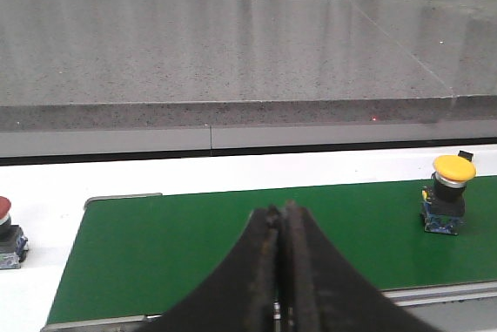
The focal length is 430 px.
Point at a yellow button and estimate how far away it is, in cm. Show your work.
Position in the image: (453, 167)
Edges: (435, 168), (474, 168)
Size in pixels = 474 - 435 = 39 px
Real size: about 3.7 cm
Depth = focal length * real size / size in pixels = 430 * 3.7 / 39 = 40.8 cm
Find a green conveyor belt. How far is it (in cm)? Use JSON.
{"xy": [144, 250], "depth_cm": 39.9}
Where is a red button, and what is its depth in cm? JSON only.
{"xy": [4, 204], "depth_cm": 43.5}
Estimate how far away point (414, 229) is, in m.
0.43
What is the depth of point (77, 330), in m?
0.33
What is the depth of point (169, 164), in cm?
63.0
